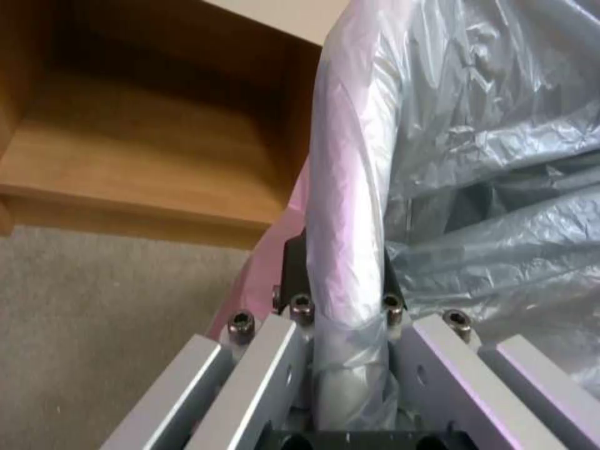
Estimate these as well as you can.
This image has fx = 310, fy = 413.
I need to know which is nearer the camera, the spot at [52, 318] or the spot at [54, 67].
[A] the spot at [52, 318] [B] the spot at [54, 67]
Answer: [A] the spot at [52, 318]
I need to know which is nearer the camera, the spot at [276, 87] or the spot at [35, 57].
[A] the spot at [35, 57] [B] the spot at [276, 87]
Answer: [A] the spot at [35, 57]
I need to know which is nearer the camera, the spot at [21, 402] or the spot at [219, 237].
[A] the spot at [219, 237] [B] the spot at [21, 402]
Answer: [B] the spot at [21, 402]
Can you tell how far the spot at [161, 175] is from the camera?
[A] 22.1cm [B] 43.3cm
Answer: [B] 43.3cm
